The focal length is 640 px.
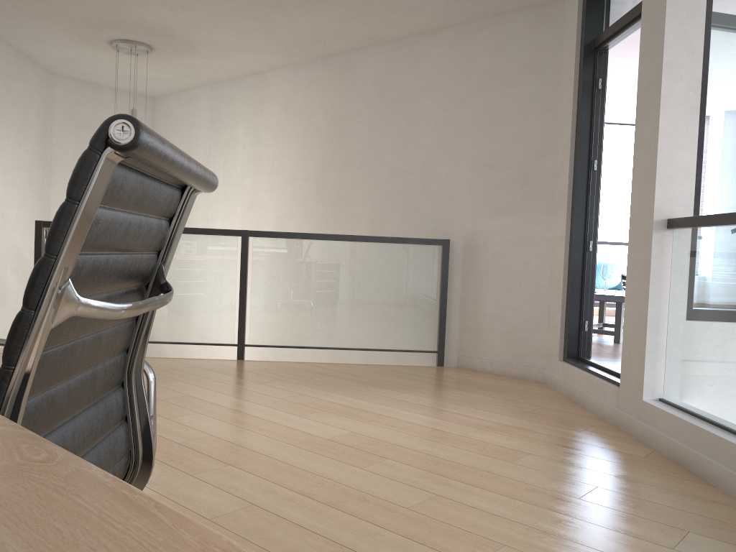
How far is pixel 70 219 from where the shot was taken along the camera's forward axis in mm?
630

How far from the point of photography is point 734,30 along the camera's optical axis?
10.8 feet

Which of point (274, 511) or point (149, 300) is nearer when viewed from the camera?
point (149, 300)

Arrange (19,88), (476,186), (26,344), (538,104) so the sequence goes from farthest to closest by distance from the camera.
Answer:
(19,88) > (476,186) > (538,104) > (26,344)

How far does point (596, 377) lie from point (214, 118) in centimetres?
518

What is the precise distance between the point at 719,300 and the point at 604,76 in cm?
203

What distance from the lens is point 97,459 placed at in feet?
3.04

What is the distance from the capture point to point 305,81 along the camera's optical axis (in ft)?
20.3

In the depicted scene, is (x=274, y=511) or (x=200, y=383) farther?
(x=200, y=383)

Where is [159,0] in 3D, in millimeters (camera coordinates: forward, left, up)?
(4804, 1574, 2077)

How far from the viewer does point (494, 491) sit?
93.5 inches

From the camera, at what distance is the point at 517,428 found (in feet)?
10.7

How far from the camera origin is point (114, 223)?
0.78 metres

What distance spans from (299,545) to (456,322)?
131 inches

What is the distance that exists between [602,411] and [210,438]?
2.14 metres

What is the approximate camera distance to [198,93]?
24.2 ft

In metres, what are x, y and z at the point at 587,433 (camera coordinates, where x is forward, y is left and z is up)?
(3.23, -1.11, -0.80)

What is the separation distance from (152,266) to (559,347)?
369 centimetres

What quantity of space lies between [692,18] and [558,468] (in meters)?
2.24

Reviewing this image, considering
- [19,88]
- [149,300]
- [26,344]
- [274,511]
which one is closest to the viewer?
[26,344]

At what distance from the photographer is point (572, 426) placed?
3362mm

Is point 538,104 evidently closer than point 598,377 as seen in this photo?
No

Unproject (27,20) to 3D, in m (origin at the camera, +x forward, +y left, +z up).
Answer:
(5.38, 2.87, 2.16)
